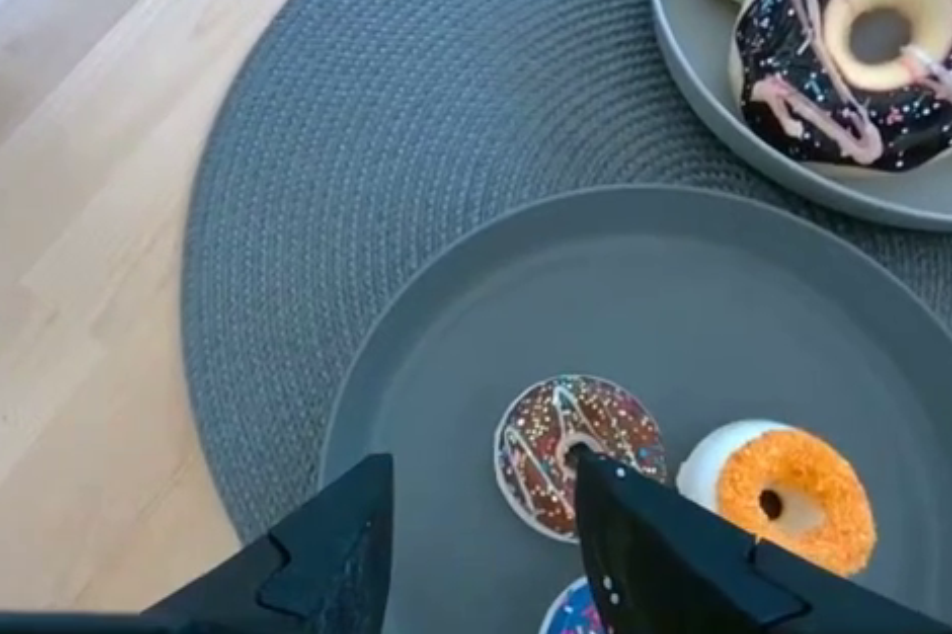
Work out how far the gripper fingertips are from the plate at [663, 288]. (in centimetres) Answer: 13.5
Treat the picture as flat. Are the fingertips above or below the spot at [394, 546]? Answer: above
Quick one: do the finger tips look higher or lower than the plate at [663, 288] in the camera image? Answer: lower
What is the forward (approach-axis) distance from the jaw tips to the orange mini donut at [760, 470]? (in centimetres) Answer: 6.1
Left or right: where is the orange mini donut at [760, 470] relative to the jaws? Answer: right
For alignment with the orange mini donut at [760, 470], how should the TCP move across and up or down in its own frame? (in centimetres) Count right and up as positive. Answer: (8.7, -3.2)
